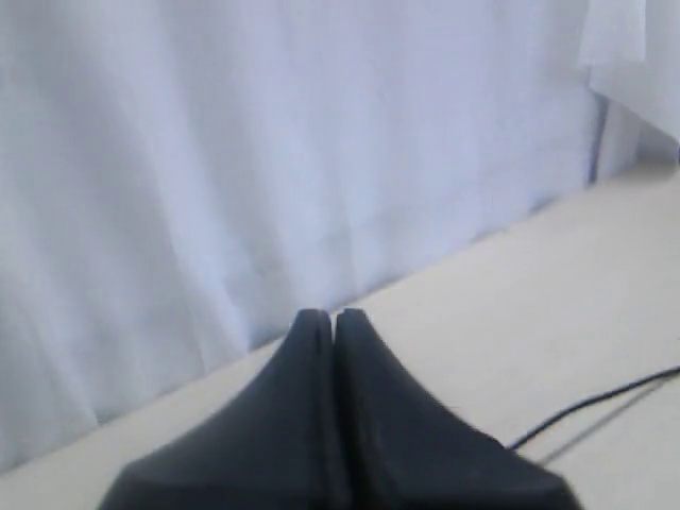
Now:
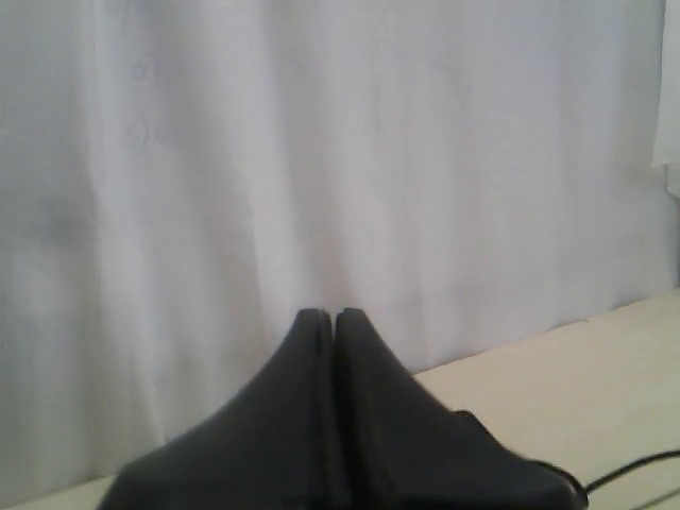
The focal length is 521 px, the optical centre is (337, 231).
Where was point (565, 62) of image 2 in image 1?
out of view
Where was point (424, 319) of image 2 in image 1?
[352, 252]
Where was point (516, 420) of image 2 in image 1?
[444, 350]
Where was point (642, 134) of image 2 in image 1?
[569, 33]
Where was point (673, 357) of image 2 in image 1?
[585, 267]
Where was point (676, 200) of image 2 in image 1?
[596, 95]
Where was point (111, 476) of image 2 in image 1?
[40, 455]
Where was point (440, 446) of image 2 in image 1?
on the gripper
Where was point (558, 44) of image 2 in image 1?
out of view
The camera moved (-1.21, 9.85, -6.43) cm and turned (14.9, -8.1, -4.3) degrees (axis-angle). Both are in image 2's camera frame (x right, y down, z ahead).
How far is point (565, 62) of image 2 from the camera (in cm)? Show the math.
Same point in image 1: out of view, so can't triangulate
Estimated depth ≈ 79.7 cm
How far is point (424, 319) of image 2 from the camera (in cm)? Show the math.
Same point in image 1: (352, 252)
Lens distortion: small
Corrected for the turn = (352, 252) rotated by (-14.9, 8.1, 4.3) degrees = (422, 398)
Disparity in y = 398 - 319 = 79 px
Pixels from centre = 398 - 231 = 167 px
Depth = (focal length · move down - pixels from centre · move ahead) / disparity = (521 · 9.85 - 167 · (-6.43)) / 79 = (5131.85 - (-1073.81)) / 79 = 6205.66 / 79 = 78.6 cm
